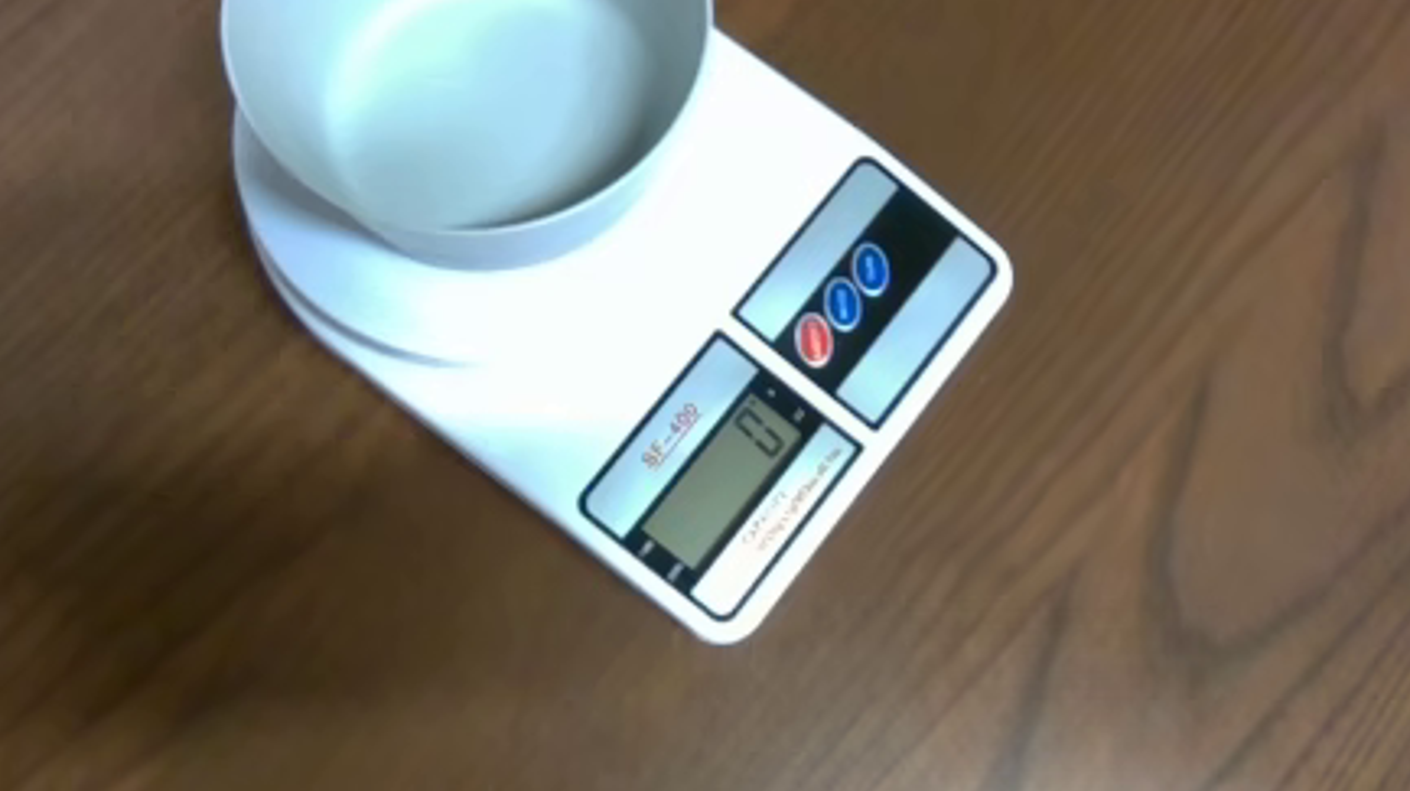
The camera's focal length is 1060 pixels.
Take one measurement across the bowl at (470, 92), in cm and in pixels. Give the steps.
Physical size ≈ 10.8 cm
Opposite edges: (239, 120), (675, 120)
Apparent size = 675 − 239 = 436 px
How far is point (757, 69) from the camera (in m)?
0.324
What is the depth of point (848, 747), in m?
0.313
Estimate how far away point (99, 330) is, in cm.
32.4
